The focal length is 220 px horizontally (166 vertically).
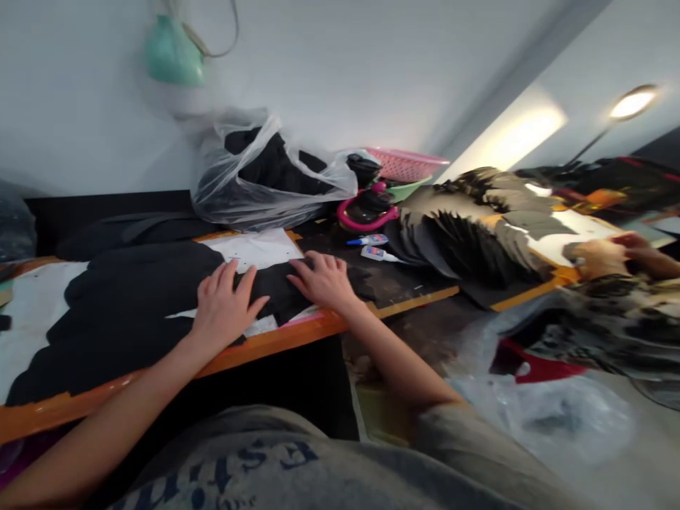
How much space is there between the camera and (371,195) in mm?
559

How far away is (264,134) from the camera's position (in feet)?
1.036

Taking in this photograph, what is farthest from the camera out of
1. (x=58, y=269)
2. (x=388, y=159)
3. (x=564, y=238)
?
(x=564, y=238)

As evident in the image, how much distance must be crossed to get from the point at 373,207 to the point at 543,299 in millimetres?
614

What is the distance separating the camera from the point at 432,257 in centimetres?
59.4

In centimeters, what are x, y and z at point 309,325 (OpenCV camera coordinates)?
(-5.7, 17.0, 40.5)

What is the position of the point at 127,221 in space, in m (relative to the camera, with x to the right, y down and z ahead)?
(-0.449, -0.095, 0.383)

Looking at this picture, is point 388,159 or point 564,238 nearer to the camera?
point 388,159

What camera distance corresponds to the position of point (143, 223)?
0.389m

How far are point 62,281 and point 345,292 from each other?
504mm

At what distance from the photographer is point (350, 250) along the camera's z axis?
1.916 ft

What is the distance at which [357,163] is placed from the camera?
1.796 ft

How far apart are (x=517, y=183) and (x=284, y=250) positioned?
1.091m

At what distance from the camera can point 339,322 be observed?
429 mm

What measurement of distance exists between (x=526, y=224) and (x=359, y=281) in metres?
0.826

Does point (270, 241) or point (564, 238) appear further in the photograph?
point (564, 238)

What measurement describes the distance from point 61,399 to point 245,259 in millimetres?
368

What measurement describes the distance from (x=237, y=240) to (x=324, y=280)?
0.833 feet

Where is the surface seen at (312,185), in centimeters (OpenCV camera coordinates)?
(-6.7, -21.4, 51.6)

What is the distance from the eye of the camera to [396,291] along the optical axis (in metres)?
0.531

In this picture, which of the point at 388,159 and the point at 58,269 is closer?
the point at 58,269

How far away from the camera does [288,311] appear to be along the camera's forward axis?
39.9 cm

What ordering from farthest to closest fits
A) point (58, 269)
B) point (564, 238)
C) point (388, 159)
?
point (564, 238) > point (388, 159) > point (58, 269)
